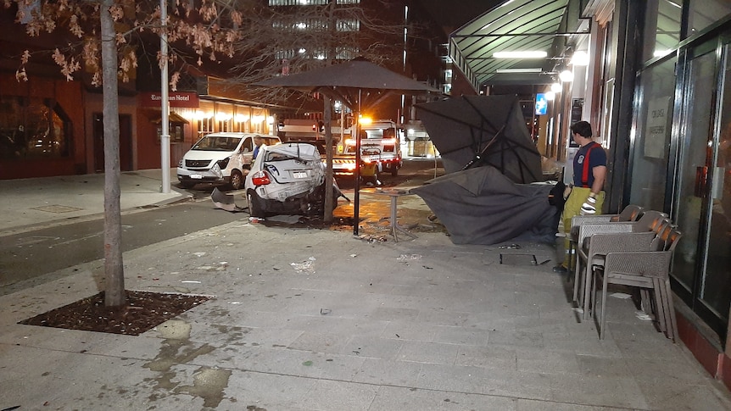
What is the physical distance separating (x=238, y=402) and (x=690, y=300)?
4.02 metres

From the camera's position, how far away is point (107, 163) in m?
5.43

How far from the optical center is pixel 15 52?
56.7ft

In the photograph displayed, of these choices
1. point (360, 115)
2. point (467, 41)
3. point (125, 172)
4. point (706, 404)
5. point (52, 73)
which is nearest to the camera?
point (706, 404)

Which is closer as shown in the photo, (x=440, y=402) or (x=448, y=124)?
(x=440, y=402)

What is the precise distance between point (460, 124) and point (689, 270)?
224 inches

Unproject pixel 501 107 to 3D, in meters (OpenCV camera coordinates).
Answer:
(2.51, -1.81, 10.20)

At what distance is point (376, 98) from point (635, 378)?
7.37 meters

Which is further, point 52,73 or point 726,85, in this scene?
point 52,73

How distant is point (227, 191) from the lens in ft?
62.9

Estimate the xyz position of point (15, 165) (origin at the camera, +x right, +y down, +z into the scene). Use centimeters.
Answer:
(-1151, -131, 1820)

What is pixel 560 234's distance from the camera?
31.0 ft

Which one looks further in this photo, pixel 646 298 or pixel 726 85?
pixel 646 298

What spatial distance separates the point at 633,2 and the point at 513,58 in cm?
894

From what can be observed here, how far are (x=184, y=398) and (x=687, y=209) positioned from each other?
4866 millimetres

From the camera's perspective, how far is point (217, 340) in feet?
16.2

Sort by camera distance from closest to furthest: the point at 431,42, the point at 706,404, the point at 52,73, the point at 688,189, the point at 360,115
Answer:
the point at 706,404 → the point at 688,189 → the point at 360,115 → the point at 52,73 → the point at 431,42

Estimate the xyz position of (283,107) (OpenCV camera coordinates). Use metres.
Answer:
(-5.30, -6.37, 35.81)

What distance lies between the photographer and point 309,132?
30516 mm

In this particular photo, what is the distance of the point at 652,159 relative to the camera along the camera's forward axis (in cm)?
711

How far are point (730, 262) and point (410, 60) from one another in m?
57.8

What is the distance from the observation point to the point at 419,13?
62.1 m

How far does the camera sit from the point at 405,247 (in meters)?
9.04
